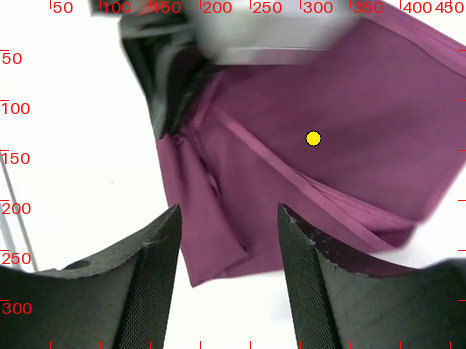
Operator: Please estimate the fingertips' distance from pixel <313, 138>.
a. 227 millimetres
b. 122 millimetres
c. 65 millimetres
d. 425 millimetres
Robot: b
